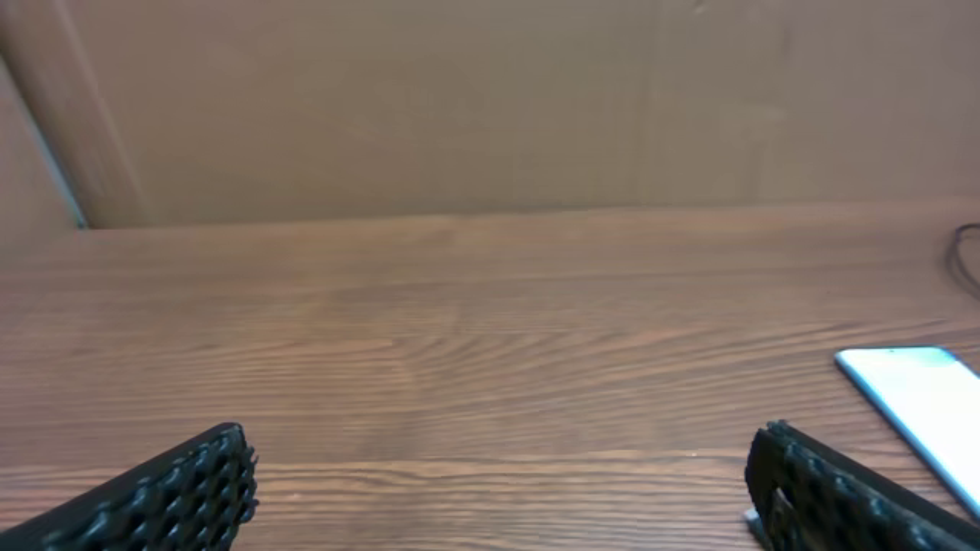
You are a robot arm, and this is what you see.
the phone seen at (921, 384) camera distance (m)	0.320
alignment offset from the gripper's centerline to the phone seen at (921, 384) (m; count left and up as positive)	(-0.279, -0.132)
